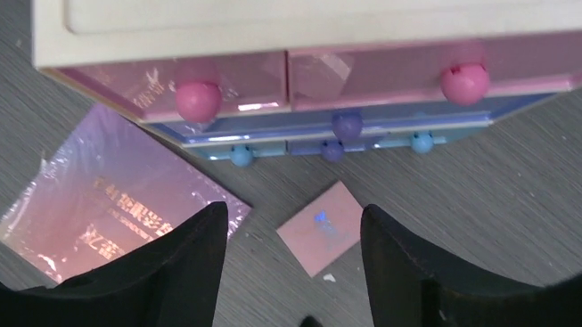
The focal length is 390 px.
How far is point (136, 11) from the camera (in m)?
0.119
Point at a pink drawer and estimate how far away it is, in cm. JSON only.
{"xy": [341, 77], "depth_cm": 15.5}
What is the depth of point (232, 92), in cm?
16.4
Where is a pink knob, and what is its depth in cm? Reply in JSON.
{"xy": [465, 80], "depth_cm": 15.4}
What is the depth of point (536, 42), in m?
0.132
